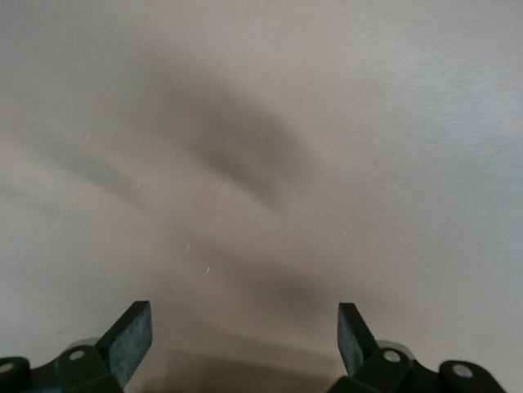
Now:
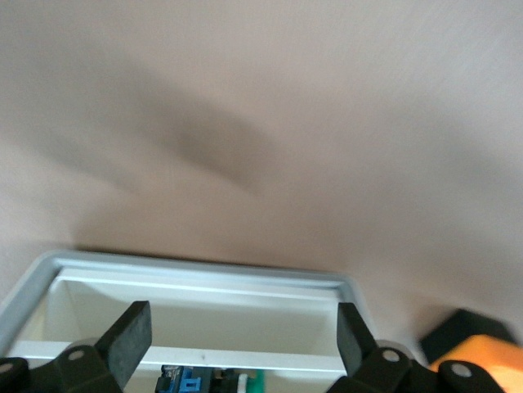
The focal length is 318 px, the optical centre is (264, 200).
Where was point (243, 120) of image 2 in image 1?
[290, 345]
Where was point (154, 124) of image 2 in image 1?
[225, 340]
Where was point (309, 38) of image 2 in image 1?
hidden
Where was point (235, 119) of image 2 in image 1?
[285, 344]
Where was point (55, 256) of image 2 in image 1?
out of view
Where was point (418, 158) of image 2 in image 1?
hidden
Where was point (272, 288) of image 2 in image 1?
out of view
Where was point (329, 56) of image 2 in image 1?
hidden
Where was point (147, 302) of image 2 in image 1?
on the gripper
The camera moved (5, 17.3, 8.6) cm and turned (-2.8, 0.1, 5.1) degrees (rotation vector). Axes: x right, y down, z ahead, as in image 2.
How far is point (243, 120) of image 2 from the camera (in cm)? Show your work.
Match in image 1: (290, 345)
Lens distortion: small
Corrected for the turn = (290, 345) rotated by (2.8, -0.1, -5.1) degrees = (301, 324)
Parallax in y = 324 - 120 = 204 px
Pixels from centre = 324 - 200 = 124 px
Depth = (focal length * move down - pixels from centre * move ahead) / parallax = (318 * 17.3 - 124 * 8.6) / 204 = (5501.4 - 1066.4) / 204 = 4435 / 204 = 21.7 cm
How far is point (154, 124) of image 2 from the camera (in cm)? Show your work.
Match in image 1: (225, 340)
Lens distortion: small
Corrected for the turn = (225, 340) rotated by (2.8, -0.1, -5.1) degrees = (237, 325)
Parallax in y = 325 - 124 = 201 px
Pixels from centre = 325 - 200 = 125 px
Depth = (focal length * move down - pixels from centre * move ahead) / parallax = (318 * 17.3 - 125 * 8.6) / 201 = (5501.4 - 1075) / 201 = 4426.4 / 201 = 22.0 cm
